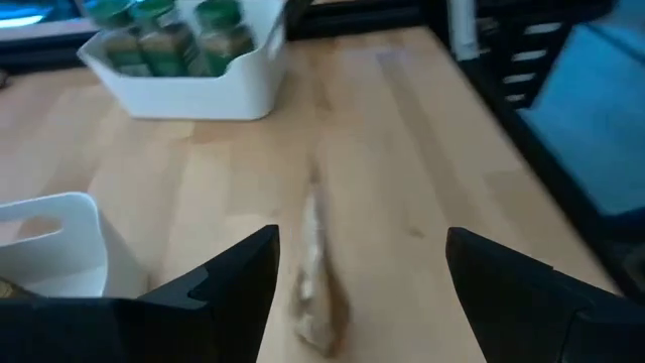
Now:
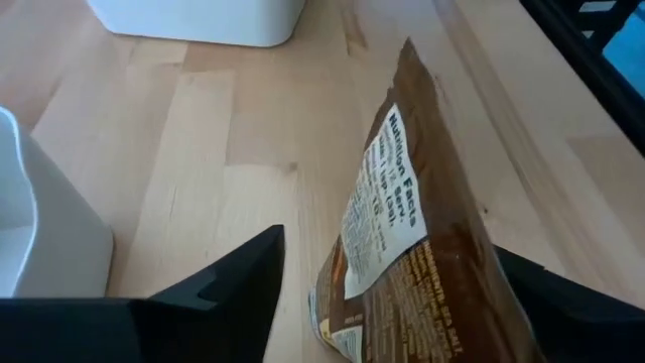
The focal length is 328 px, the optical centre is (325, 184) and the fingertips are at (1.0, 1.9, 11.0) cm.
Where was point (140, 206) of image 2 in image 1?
[165, 251]
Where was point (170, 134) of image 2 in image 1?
[185, 195]
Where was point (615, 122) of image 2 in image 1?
[521, 160]
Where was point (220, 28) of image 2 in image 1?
[216, 109]
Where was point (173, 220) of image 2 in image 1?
[189, 259]
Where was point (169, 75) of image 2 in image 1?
[181, 148]
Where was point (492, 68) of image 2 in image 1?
[428, 122]
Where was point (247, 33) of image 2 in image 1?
[237, 111]
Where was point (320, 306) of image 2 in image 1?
[293, 312]
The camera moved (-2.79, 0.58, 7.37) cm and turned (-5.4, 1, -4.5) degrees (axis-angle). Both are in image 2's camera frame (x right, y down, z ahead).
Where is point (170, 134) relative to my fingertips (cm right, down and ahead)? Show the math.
In image 1: (185, 195)
Lens distortion: small
Without the rotation = (185, 195) rotated by (5.4, -1, 4.5) degrees = (179, 153)
Disparity in y = 153 − 134 = 19 px
Pixels from centre = 153 − 184 = -31 px
Depth = (focal length × move down − pixels from centre × move ahead) ÷ disparity = (328 × 0.58 − (-31) × 7.37) ÷ 19 = (190.24 − (-228.47)) ÷ 19 = 418.71 ÷ 19 = 22.0 cm
Right of the camera = (x − centre x) × depth ÷ focal length = (170 − 325) × 22.0 ÷ 328 = -10.4 cm
Down from the camera = (y − centre y) × depth ÷ focal length = (134 − 184) × 22.0 ÷ 328 = -3.4 cm
Offset = (right, down, depth) − fingertips = (-10.4, -3.4, 22.0) − (1.0, 1.9, 11.0) = (-11.4, -5.3, 11.0) cm
Would closing now pinch that exact spot? no
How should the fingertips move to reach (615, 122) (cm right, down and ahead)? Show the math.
In image 1: (521, 160)
Lens distortion: small
Without the rotation = (521, 160) rotated by (5.4, -1, 4.5) degrees = (518, 144)
Disparity in x = 518 − 615 = -97 px
Pixels from centre = 518 − 325 = 193 px
Depth = (focal length × move right − pixels from centre × move ahead) ÷ disparity = (328 × (-2.79) − 193 × 7.37) ÷ (-97) = (-915.12 − 1422.41) ÷ (-97) = -2337.53 ÷ (-97) = 24.1 cm
Right of the camera ≈ 21.6 cm
Down from the camera ≈ -4.7 cm
Offset = (right, down, depth) − fingertips = (21.6, -4.7, 24.1) − (1.0, 1.9, 11.0) = (20.6, -6.6, 13.1) cm
Would closing now pinch that exact spot? no
